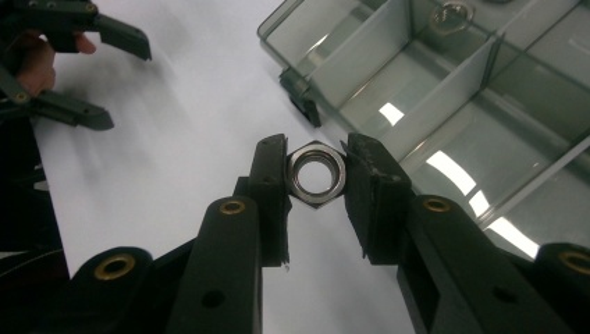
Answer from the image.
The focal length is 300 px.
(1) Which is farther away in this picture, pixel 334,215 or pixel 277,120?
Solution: It's pixel 277,120.
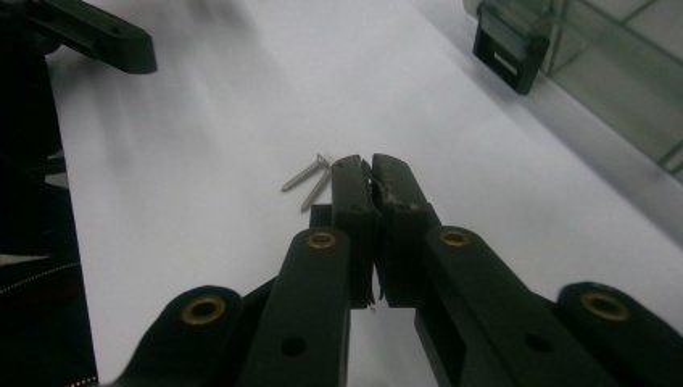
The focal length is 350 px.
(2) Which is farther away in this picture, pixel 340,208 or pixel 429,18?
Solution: It's pixel 429,18.
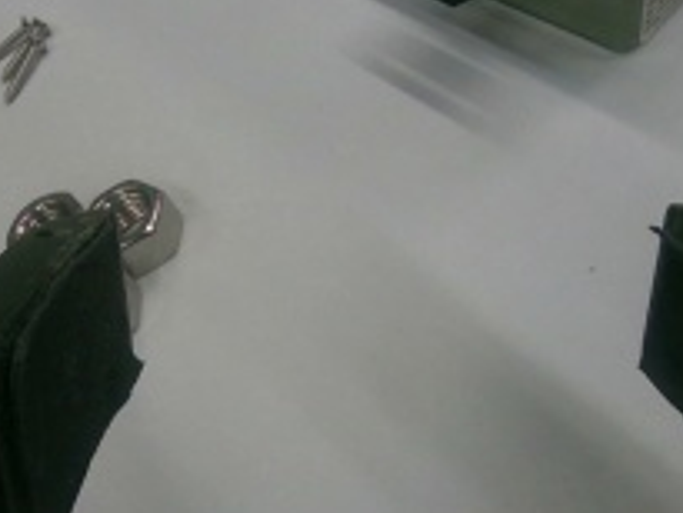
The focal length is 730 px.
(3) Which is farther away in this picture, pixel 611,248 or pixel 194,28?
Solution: It's pixel 194,28.
